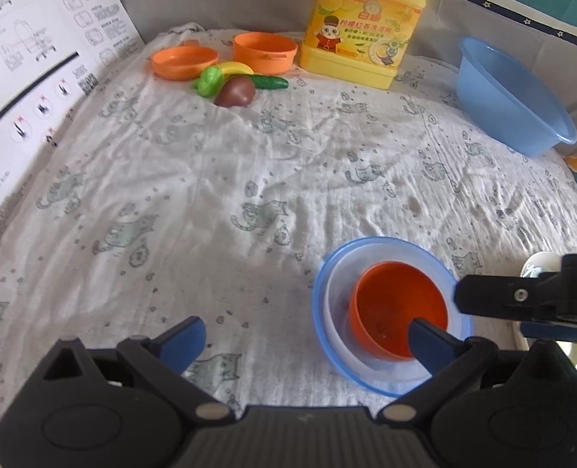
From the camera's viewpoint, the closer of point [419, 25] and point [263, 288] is point [263, 288].
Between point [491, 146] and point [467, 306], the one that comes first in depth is point [467, 306].
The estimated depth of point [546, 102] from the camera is 445mm.
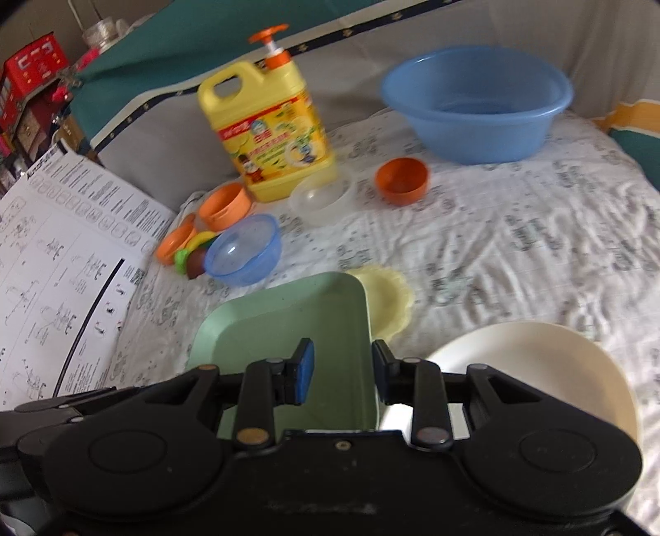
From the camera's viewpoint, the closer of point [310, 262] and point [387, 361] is point [387, 361].
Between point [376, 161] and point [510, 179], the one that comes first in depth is point [510, 179].
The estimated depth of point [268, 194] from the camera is 474mm.
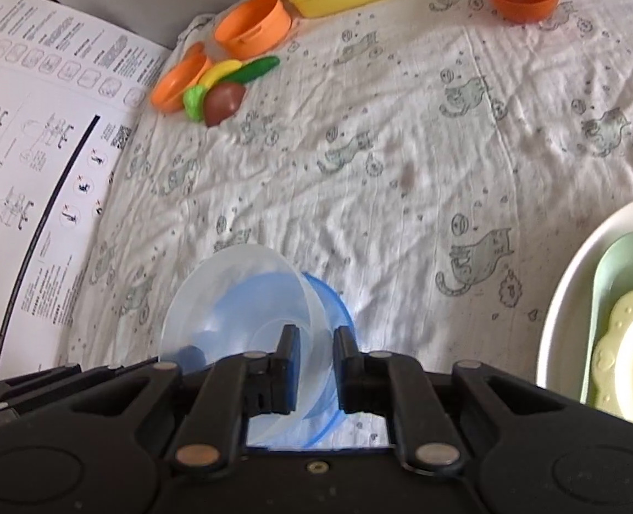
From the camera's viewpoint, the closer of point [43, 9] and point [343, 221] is point [343, 221].
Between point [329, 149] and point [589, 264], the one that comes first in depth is point [589, 264].
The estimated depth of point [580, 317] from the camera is 168mm.
